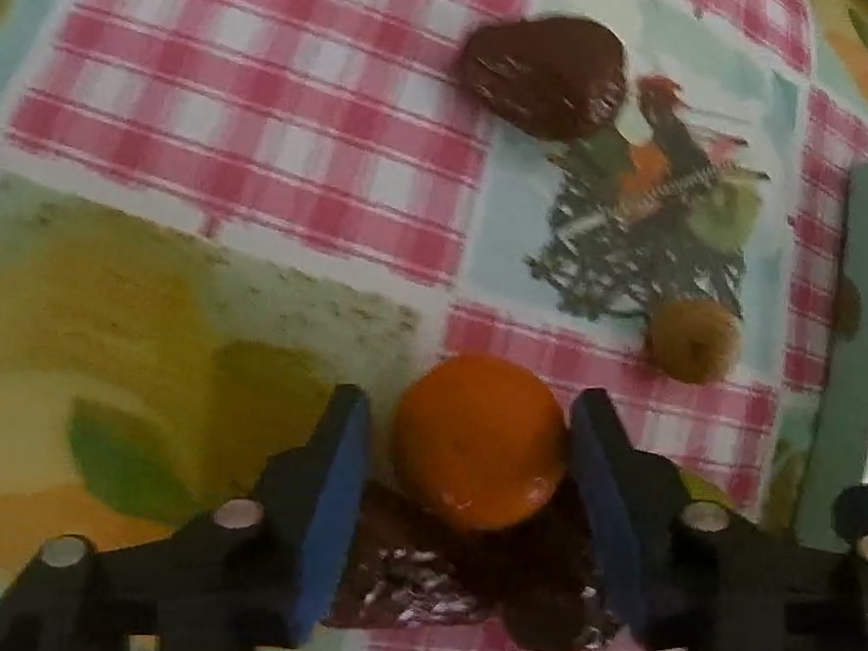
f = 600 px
Width across the round dark wrinkled fruit at pixel (x=549, y=77), please. -> 0.043 metres.
Length of the straight line joining the round dark wrinkled fruit at pixel (x=549, y=77) and the small brown fruit at pixel (x=695, y=338)? -> 0.080 metres.
I'd like the distance from the camera to the orange at pixel (x=478, y=430). -> 0.113 metres.
